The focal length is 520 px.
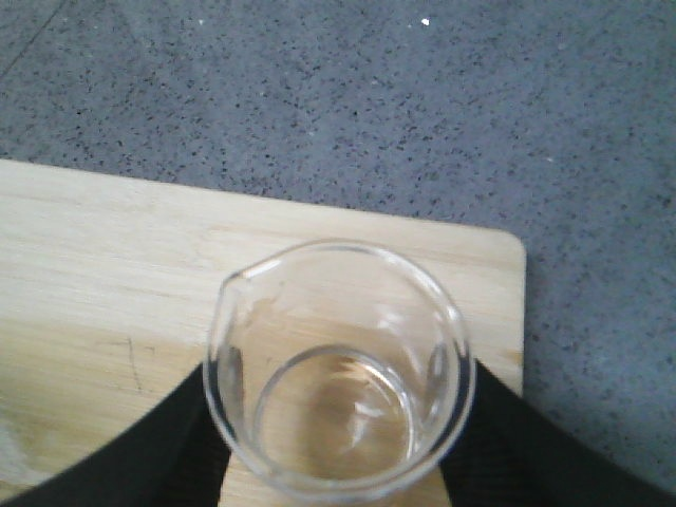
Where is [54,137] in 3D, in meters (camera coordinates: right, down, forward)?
(-0.139, -0.051, 0.253)

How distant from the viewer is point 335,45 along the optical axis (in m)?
0.28

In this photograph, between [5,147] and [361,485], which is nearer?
[361,485]

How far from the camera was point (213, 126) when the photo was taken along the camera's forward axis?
0.25 metres

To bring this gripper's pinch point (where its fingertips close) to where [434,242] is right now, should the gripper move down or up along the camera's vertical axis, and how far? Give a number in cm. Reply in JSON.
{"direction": "up", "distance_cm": 3.2}

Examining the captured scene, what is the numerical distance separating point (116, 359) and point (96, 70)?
6.97 inches

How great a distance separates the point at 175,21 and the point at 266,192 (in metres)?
0.14

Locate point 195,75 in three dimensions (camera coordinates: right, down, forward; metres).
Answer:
(-0.077, -0.088, 0.273)

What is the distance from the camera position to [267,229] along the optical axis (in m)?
0.20

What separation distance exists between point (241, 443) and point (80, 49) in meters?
0.27

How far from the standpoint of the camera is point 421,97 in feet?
0.85

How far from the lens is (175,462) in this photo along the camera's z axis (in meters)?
0.07

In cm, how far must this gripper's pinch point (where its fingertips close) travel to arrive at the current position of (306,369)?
3.2

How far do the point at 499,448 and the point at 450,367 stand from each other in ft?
0.08

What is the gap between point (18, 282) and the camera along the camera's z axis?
0.19 meters

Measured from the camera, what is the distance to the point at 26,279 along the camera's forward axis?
0.19 meters

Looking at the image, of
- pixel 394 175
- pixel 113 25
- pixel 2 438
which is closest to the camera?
pixel 2 438

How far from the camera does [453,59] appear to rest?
0.27 metres

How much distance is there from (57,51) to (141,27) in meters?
0.05

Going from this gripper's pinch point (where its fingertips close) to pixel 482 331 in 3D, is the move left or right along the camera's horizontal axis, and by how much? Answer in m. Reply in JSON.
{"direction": "right", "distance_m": 0.046}

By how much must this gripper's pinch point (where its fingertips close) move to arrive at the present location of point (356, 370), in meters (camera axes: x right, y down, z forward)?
(0.003, 0.005, 0.030)

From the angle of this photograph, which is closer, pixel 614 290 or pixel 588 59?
pixel 614 290

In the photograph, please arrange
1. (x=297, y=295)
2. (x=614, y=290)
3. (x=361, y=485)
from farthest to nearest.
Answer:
1. (x=614, y=290)
2. (x=297, y=295)
3. (x=361, y=485)

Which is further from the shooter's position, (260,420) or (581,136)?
(581,136)

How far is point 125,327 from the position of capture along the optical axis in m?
0.18

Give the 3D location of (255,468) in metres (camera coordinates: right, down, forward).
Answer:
(-0.015, 0.040, 0.092)

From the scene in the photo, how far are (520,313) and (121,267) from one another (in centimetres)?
14.3
